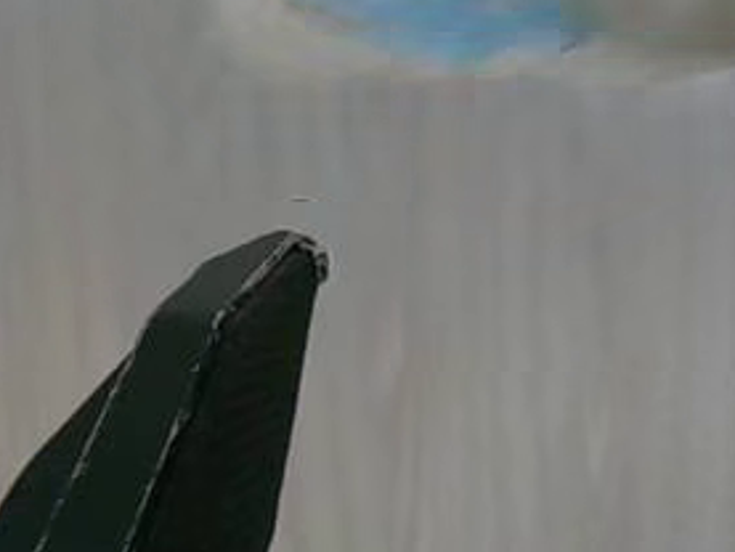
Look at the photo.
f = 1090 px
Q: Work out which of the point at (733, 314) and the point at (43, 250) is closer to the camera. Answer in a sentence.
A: The point at (733, 314) is closer to the camera.
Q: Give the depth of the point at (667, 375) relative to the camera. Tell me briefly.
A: Estimated at 63.8 centimeters.
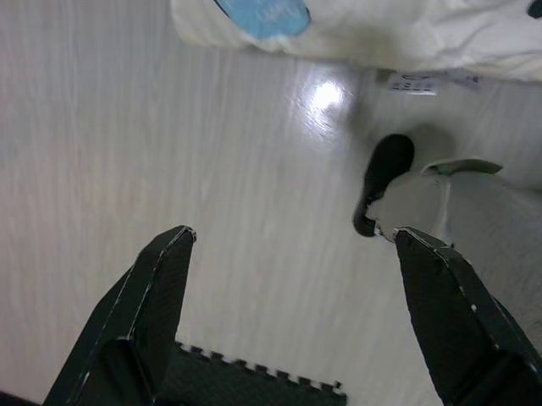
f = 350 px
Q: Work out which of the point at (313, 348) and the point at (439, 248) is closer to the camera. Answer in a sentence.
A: The point at (439, 248) is closer to the camera.
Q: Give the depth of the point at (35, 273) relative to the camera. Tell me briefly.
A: Estimated at 86.8 centimeters.
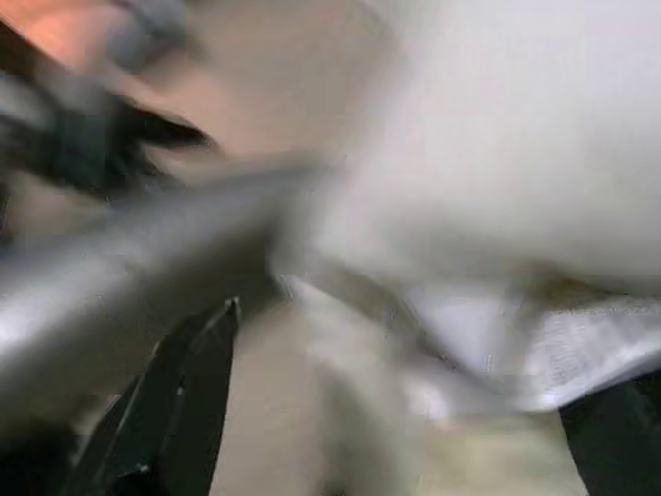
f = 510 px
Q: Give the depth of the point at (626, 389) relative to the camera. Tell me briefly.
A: Estimated at 8.0 centimeters.
